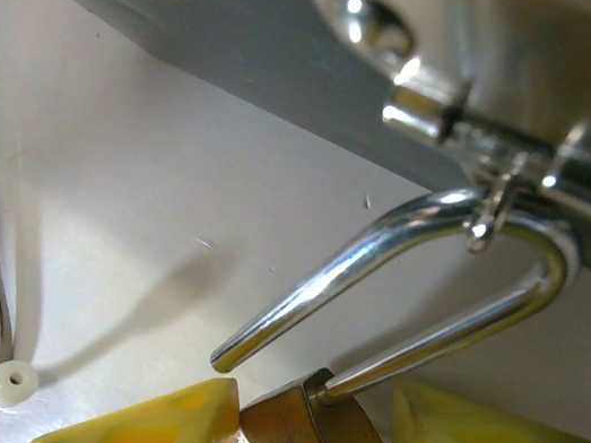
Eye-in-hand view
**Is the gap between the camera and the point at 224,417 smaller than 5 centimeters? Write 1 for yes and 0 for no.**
0

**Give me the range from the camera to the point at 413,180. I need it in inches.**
approximately 3.8 inches

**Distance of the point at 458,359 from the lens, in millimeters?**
approximately 90 millimeters

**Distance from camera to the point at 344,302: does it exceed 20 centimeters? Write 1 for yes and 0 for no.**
0

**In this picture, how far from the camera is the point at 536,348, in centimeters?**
approximately 8.4 centimeters

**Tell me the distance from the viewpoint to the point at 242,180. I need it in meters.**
approximately 0.117 meters

